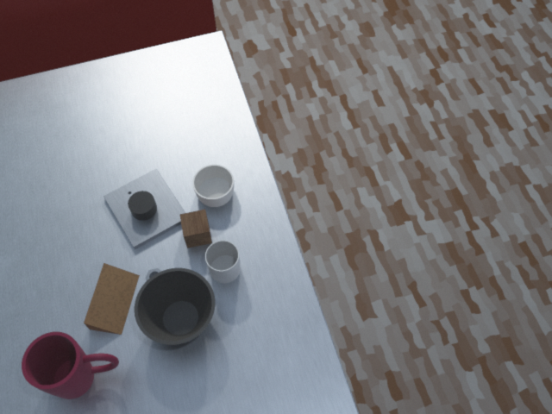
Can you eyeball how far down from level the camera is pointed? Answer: 60 degrees
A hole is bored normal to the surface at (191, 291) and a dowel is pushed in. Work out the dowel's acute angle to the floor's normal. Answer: 61 degrees
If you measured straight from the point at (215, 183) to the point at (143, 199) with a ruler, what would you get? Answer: 0.13 m
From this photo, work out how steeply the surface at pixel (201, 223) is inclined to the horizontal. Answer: 0 degrees
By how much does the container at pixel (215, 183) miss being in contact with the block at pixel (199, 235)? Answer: 0.02 m
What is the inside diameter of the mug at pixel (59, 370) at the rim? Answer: 0.07 m
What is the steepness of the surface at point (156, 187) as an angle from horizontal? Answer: 0 degrees
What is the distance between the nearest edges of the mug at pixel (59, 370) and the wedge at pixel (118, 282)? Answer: 0.04 m
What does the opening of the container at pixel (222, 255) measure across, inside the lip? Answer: 0.05 m
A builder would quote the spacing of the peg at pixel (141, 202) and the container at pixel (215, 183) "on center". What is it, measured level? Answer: 0.12 m
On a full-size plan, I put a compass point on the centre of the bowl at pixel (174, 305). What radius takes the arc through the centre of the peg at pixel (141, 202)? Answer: 0.20 m
